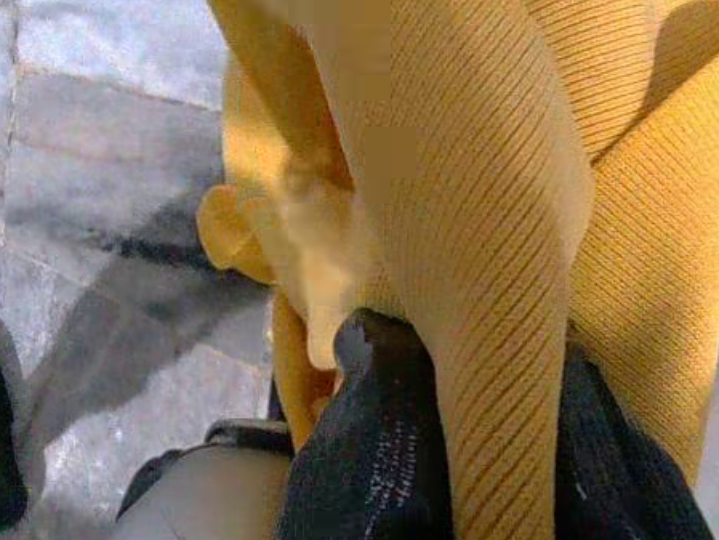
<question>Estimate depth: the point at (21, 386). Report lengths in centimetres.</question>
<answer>63.6</answer>
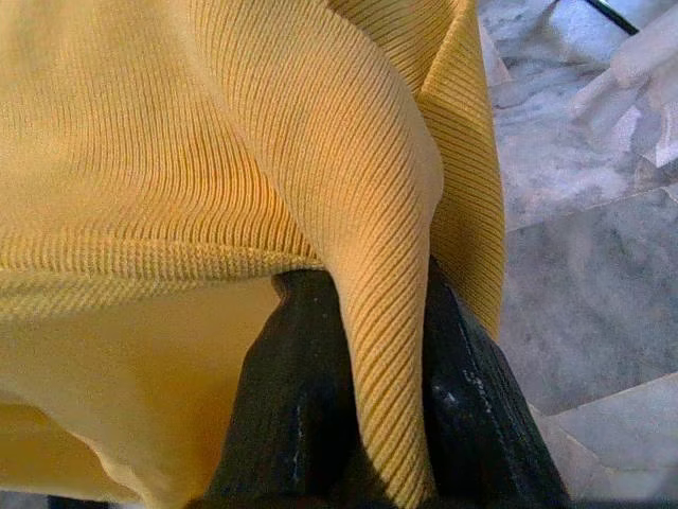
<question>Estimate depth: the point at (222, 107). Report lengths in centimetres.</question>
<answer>7.9</answer>
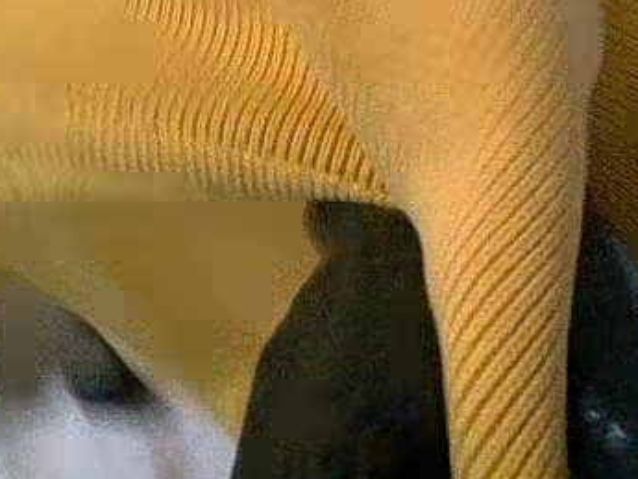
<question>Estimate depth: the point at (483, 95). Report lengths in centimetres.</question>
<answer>6.0</answer>
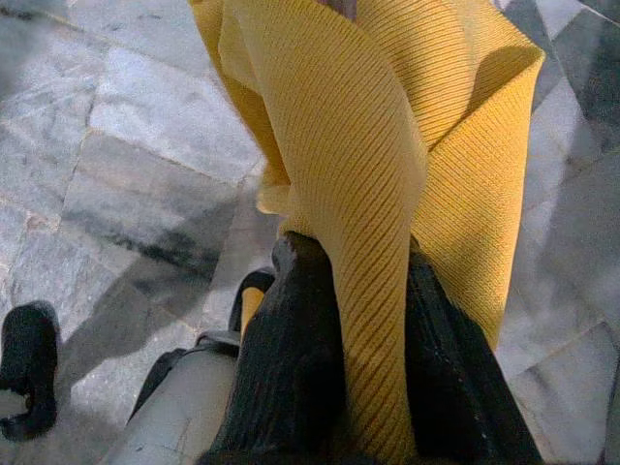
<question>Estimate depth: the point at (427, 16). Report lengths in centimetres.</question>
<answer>9.4</answer>
